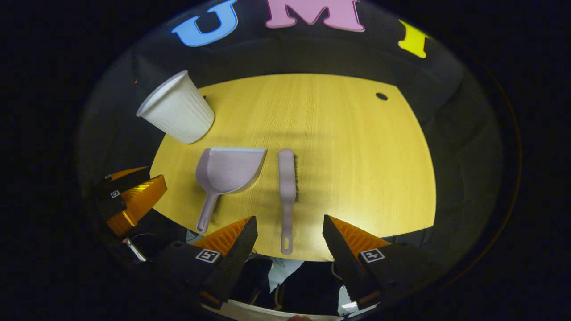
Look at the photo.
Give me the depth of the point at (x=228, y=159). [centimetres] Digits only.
38.8
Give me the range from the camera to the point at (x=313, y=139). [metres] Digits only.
0.386
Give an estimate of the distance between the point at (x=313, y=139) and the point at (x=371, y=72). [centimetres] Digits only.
48.7
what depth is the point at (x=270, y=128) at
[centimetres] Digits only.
41.3
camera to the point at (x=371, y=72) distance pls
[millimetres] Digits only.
420
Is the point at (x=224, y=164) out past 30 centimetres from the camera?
yep
